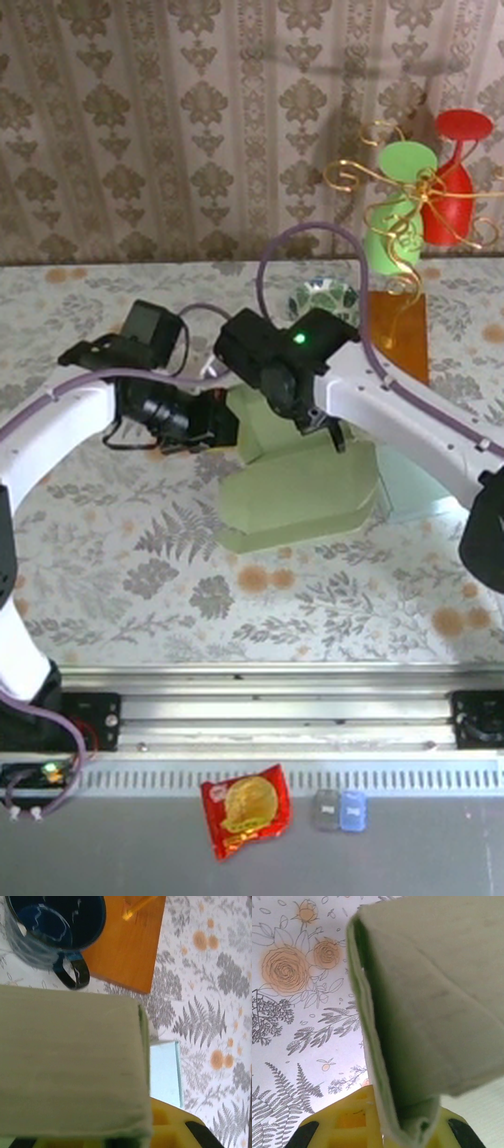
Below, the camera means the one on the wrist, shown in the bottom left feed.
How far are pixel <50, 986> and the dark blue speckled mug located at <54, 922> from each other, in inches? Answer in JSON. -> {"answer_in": 3.1}
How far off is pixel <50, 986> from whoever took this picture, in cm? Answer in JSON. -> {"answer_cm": 25.1}
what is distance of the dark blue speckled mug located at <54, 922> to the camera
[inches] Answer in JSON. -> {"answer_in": 9.7}
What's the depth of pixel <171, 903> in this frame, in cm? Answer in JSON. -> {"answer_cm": 37.1}
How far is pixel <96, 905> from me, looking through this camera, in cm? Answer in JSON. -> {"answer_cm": 20.1}
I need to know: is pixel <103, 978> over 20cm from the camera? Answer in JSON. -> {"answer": true}
